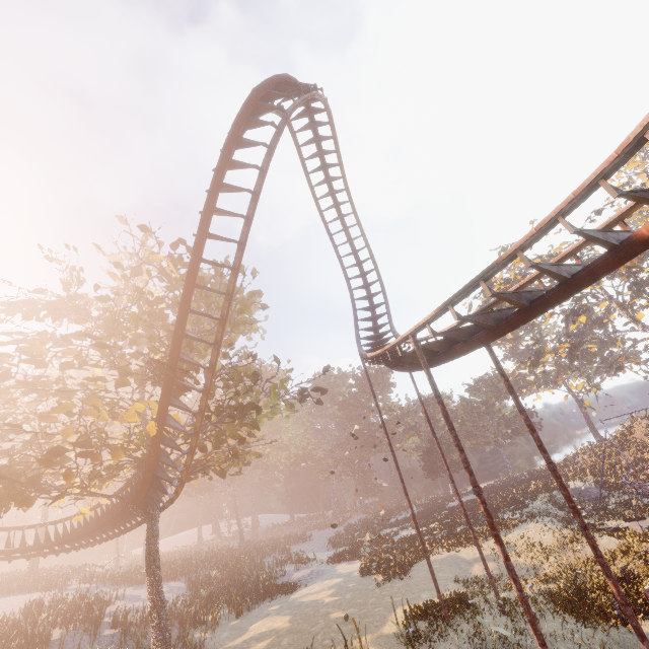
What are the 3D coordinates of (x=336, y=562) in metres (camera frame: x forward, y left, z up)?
(28.23, -1.01, -20.69)

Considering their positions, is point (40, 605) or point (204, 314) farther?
point (40, 605)

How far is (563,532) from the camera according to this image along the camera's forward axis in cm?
2000

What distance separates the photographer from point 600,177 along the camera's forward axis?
4875 millimetres

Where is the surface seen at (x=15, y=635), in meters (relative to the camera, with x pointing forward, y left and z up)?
(17.73, 16.88, -16.99)

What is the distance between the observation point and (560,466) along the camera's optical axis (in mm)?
45094

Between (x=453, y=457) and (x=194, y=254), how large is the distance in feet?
176

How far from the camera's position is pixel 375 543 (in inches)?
1210

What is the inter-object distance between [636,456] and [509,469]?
93.6 feet

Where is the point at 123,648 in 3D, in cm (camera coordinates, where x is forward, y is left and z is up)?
(1401, 869, -1399)

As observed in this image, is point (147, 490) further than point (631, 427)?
No

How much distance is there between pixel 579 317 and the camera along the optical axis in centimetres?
3759

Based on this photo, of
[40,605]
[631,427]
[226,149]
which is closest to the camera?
[226,149]

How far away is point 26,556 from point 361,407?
51996 mm

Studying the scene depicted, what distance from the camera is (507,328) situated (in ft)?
24.2

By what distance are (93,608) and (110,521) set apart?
999 cm

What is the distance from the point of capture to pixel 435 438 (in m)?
15.1

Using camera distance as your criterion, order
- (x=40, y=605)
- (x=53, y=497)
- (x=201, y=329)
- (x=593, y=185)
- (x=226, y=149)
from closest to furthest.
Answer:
(x=593, y=185), (x=226, y=149), (x=53, y=497), (x=201, y=329), (x=40, y=605)

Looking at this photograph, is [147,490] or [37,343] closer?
[37,343]

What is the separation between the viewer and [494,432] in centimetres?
6059

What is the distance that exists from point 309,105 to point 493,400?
6456cm

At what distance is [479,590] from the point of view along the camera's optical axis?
15180 mm

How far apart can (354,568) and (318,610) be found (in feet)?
26.7
